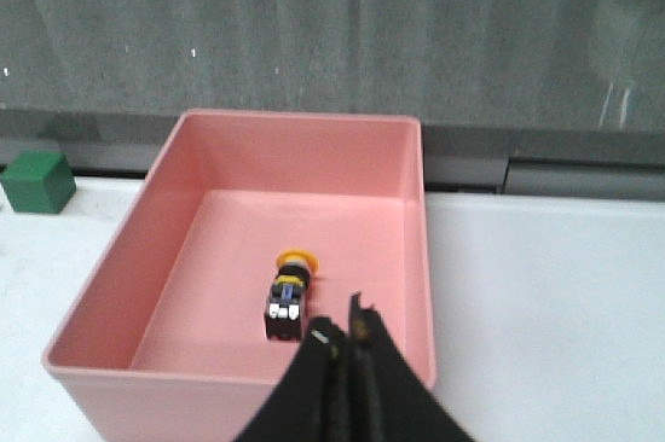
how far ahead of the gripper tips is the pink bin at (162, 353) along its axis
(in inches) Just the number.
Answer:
12.4
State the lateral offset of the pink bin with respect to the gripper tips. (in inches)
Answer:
5.8 to the left
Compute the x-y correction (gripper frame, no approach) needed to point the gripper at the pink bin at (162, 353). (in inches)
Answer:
5.8 to the left; 8.7 down
